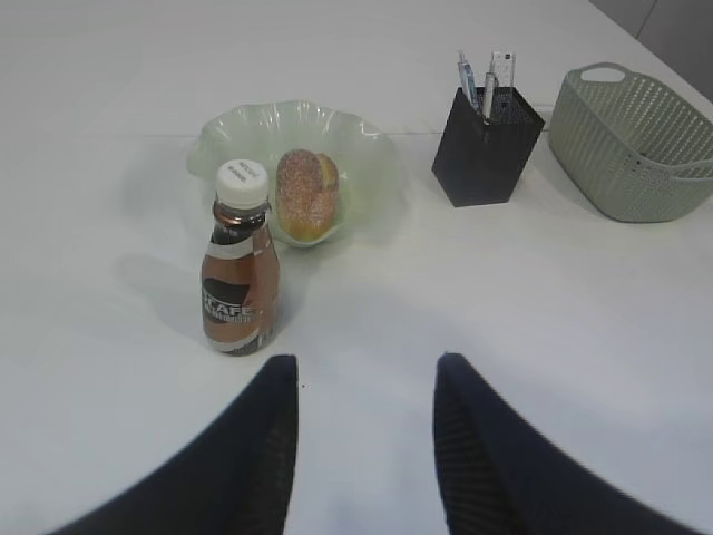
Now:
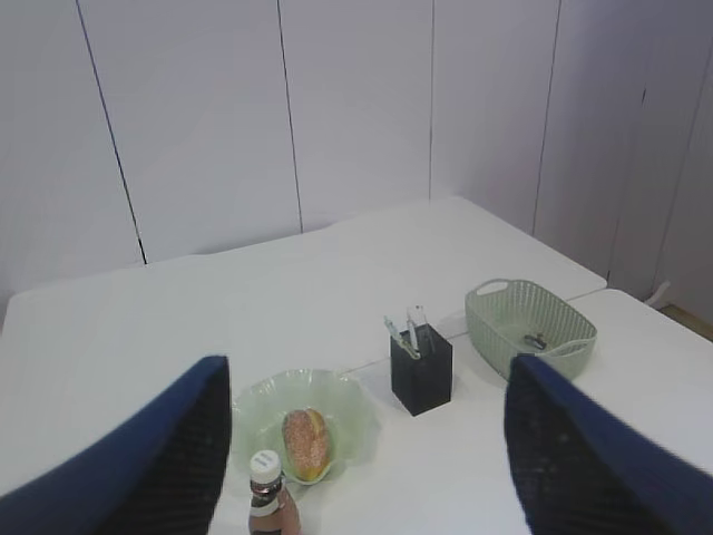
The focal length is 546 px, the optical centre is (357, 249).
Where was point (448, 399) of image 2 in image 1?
[505, 199]
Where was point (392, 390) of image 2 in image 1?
[432, 170]
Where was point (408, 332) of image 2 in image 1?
[483, 91]
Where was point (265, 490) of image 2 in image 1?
[236, 221]
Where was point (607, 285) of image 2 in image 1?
out of view
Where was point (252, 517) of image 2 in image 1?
[208, 258]
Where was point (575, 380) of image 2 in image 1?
[676, 220]
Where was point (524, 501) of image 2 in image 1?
on the gripper
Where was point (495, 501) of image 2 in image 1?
[545, 332]
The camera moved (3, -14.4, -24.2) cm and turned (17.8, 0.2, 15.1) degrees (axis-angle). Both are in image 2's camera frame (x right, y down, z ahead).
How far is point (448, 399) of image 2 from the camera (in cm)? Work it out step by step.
In image 1: (505, 199)
Lens distortion: small
Without the rotation = (505, 199) rotated by (-17.8, -0.2, -15.1) degrees = (509, 331)
Disparity in y = 331 − 399 = -68 px
Pixels from centre = 331 − 249 = 82 px
Depth = (focal length × move down − pixels from centre × move ahead) / disparity = (546 × (-14.4) − 82 × (-24.2)) / (-68) = (-7862.4 − (-1984.4)) / (-68) = -5878 / (-68) = 86.4 cm
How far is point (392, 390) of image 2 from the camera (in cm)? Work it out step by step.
In image 1: (432, 170)
Lens distortion: small
Without the rotation = (432, 170) rotated by (-17.8, -0.2, -15.1) degrees = (429, 322)
Disparity in y = 322 − 390 = -68 px
Pixels from centre = 322 − 249 = 73 px
Depth = (focal length × move down − pixels from centre × move ahead) / disparity = (546 × (-14.4) − 73 × (-24.2)) / (-68) = (-7862.4 − (-1766.6)) / (-68) = -6095.8 / (-68) = 89.6 cm
